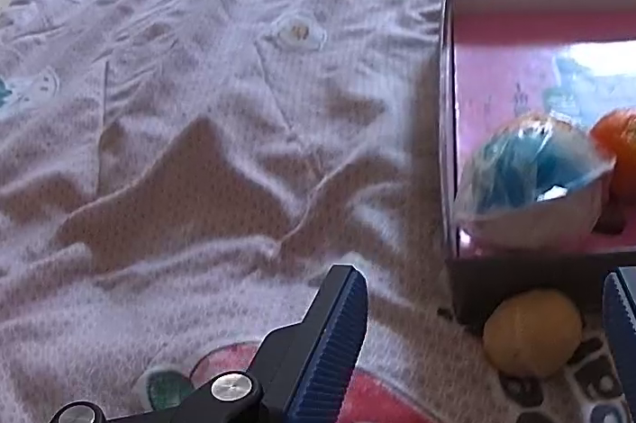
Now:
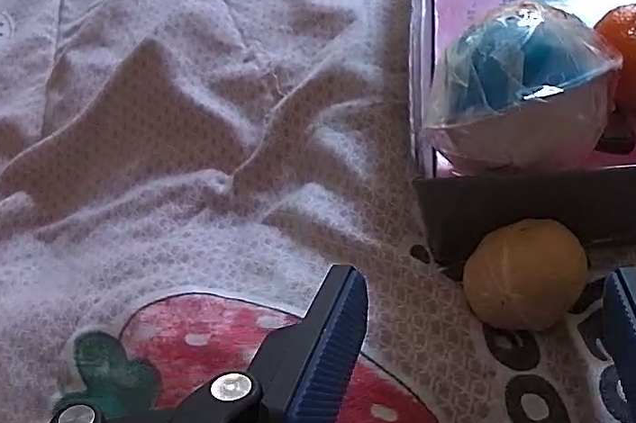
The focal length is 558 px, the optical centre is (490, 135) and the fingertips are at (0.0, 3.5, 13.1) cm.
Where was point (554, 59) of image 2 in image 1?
[560, 167]
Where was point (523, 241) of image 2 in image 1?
[532, 306]
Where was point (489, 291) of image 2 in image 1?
[504, 345]
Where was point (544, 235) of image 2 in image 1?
[549, 302]
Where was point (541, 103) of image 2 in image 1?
[550, 202]
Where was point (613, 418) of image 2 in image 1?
out of view
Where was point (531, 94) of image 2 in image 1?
[542, 196]
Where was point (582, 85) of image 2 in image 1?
[581, 188]
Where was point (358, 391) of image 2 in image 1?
[397, 421]
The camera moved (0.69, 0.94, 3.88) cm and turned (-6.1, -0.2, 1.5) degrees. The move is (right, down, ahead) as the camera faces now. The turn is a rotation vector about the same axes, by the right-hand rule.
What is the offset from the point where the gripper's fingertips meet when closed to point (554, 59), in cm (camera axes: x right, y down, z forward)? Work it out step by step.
Same point in image 1: (560, 167)
Lens distortion: small
Without the rotation = (560, 167) rotated by (6.1, 0.2, -1.5) degrees = (562, 106)
Shift in y = 106 - 59 = 47 px
Pixels from centre = 106 - 135 = -29 px
Depth = (focal length · move down - pixels from centre · move ahead) / shift = (558 · 0.94 - (-29) · 3.88) / 47 = (524.52 - (-112.52)) / 47 = 637.04 / 47 = 13.6 cm
Right of the camera = (x - centre x) · depth / focal length = (554 - 490) · 13.6 / 558 = 1.6 cm
Down from the camera = (y - centre y) · depth / focal length = (59 - 135) · 13.6 / 558 = -1.9 cm
Offset = (right, down, depth) - fingertips = (1.6, -1.9, 13.6) - (0.0, 3.5, 13.1) = (1.6, -5.4, 0.5) cm
Between the fingers? no
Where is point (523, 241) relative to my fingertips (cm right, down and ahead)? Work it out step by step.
Same point in image 1: (532, 306)
Lens distortion: too large to triangulate
Depth ≈ 13.8 cm
Right of the camera = (x - centre x) · depth / focal length = (523 - 490) · 13.8 / 558 = 0.8 cm
Down from the camera = (y - centre y) · depth / focal length = (241 - 135) · 13.8 / 558 = 2.6 cm
Offset = (right, down, depth) - fingertips = (0.8, 2.6, 13.8) - (0.0, 3.5, 13.1) = (0.8, -0.9, 0.7) cm
Between the fingers? maybe
